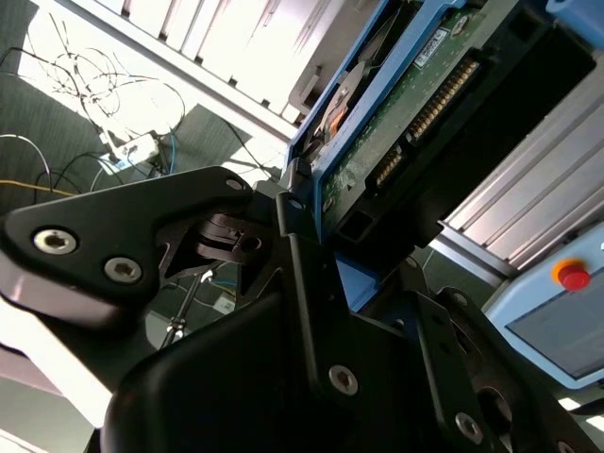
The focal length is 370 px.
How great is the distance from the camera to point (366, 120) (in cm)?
14.1

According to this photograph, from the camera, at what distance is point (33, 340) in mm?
67

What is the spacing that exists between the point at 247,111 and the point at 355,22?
0.14m

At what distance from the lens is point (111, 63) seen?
1206 millimetres

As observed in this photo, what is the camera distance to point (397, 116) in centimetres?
11.9

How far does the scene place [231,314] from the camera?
78 mm

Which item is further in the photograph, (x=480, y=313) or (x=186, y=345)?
(x=480, y=313)

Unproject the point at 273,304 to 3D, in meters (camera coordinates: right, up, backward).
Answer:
(-0.006, -0.018, -0.085)

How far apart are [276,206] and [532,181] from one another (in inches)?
16.08

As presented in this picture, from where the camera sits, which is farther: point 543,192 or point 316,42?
point 543,192

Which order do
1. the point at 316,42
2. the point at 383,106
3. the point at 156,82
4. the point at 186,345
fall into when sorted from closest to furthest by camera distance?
1. the point at 186,345
2. the point at 383,106
3. the point at 316,42
4. the point at 156,82

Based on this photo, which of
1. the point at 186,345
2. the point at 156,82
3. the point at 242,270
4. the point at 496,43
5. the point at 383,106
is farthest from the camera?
the point at 156,82

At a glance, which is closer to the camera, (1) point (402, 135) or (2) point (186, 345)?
(2) point (186, 345)

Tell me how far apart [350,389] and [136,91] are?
1392 millimetres

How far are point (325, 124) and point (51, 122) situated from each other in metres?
1.47

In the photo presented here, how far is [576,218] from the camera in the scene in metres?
0.44

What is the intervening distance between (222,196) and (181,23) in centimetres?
33.6

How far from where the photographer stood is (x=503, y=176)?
419 mm

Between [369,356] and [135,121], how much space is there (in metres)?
1.41

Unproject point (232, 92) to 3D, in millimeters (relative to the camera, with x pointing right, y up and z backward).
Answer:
(-72, 140, -395)

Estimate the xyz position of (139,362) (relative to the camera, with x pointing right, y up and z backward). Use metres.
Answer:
(-0.028, -0.024, -0.064)

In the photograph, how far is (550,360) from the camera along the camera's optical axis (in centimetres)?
52.4

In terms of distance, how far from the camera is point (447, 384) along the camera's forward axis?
0.08 m
